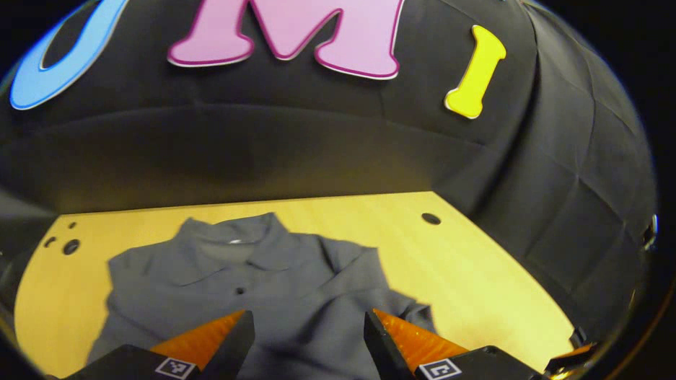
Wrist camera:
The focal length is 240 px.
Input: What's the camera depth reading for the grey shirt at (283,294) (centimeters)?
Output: About 27.2 cm.
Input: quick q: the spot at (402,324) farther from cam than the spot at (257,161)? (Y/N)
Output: N.
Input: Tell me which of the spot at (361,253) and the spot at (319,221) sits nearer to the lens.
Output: The spot at (361,253).
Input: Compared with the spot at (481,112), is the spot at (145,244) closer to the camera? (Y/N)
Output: Y.
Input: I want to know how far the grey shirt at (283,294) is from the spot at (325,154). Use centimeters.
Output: About 28.5 cm.
